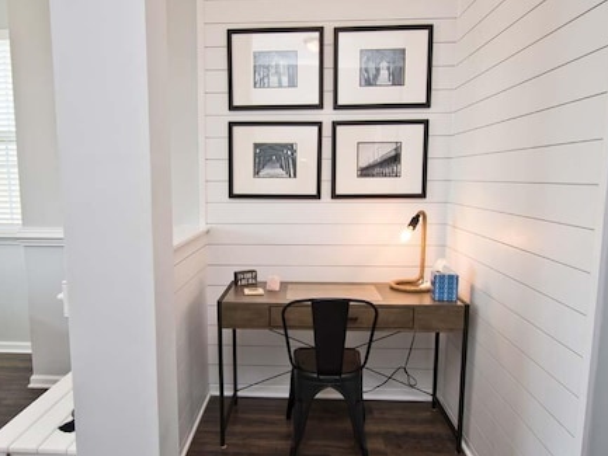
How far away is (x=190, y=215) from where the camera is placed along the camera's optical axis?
2736 millimetres

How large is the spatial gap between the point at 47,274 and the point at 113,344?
6.46 feet

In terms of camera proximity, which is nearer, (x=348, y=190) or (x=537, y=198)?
(x=537, y=198)

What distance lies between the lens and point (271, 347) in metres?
2.79

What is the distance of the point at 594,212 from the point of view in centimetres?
136

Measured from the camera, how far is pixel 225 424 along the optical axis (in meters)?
2.32

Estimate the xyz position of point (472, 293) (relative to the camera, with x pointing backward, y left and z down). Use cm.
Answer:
(-234, -86, 34)

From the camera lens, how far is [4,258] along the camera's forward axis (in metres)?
3.36

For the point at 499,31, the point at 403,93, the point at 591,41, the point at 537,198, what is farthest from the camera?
the point at 403,93

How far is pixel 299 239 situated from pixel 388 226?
54cm

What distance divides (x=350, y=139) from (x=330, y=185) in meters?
0.29

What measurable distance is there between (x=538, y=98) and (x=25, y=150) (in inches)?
114

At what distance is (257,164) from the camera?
268 centimetres

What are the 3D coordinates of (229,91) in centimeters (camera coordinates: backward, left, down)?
(-264, 45, -81)

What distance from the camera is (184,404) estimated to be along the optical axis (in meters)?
2.22

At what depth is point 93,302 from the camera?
1.29m

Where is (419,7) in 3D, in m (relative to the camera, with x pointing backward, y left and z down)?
(-2.61, -0.65, -1.25)

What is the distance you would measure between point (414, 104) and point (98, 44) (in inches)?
74.1

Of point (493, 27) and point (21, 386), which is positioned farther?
point (21, 386)

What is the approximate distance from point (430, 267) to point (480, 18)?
1.37 metres

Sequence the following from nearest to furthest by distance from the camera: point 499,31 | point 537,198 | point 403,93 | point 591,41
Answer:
point 591,41 < point 537,198 < point 499,31 < point 403,93

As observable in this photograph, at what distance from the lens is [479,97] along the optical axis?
227 cm
